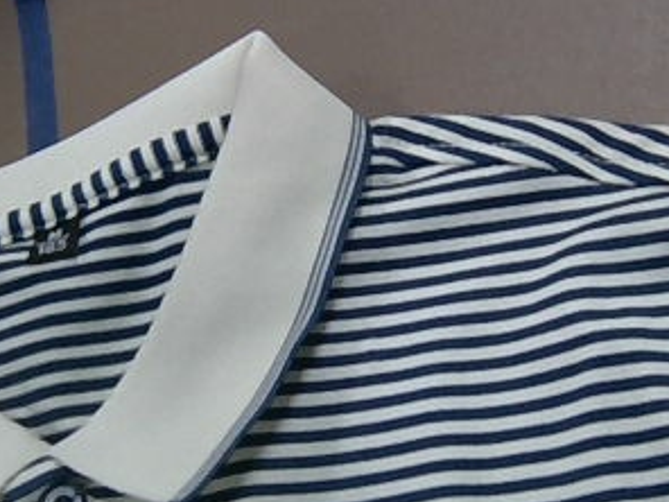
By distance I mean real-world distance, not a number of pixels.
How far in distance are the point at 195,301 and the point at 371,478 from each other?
2.55 inches

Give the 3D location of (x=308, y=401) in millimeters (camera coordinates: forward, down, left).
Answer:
(255, 37, 6)

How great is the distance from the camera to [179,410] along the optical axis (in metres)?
0.26

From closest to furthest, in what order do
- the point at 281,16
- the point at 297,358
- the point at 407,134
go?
the point at 297,358
the point at 407,134
the point at 281,16

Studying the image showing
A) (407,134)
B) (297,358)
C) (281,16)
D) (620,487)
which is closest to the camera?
(620,487)

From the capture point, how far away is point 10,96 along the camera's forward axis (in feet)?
1.09

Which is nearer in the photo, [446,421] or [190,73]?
[446,421]

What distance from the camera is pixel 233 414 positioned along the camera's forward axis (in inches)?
9.79

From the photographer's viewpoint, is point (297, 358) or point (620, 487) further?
point (297, 358)

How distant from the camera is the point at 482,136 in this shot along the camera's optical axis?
27.5 cm

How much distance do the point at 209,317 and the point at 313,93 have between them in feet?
0.21

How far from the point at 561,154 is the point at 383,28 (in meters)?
0.07

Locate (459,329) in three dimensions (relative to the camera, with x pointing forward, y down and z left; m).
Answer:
(0.254, 0.019, -0.031)

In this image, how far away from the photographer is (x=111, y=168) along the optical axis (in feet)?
0.95

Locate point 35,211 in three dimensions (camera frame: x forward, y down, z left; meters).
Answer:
(0.295, -0.011, 0.083)

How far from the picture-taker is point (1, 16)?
34.7cm

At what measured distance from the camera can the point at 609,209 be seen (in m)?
0.26

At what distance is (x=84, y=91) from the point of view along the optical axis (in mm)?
324

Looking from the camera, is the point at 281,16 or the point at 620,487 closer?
the point at 620,487

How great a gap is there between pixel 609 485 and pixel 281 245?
0.327ft

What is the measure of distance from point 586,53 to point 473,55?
3.1cm

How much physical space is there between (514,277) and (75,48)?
0.16m

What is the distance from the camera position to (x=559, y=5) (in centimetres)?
29.3
